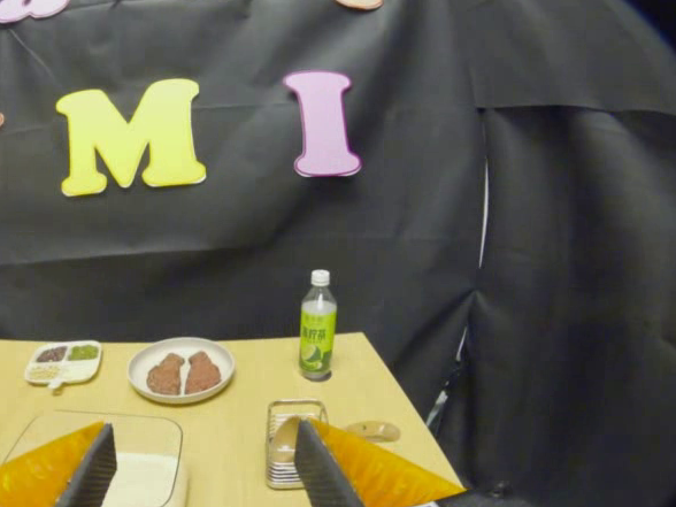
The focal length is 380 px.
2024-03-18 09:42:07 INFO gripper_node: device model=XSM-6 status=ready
The small divided tray near (64,362) is how far from the camera, in centimeters? Digits only. 56.8
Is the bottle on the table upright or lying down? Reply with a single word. Upright
Measure how far the point near (144,481) and the small divided tray near (64,362) are from each other. [centimeters] Digits only. 39.4
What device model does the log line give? The model is XSM-6
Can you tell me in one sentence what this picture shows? A gripper with orange fingers reaches over a light wooden table holding a plate of brown food pieces, a small divided tray, a bottle and some containers, with large colourful letters on a black backdrop behind.
Estimate depth: the surface at (184,394). [centimeters] Digits only. 56.1
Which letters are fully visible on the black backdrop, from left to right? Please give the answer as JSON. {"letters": ["M", "I"]}
From where the camera sits, does the green bottle near (316,324) lie nearer than the point near (144,481)? Return a boolean. false
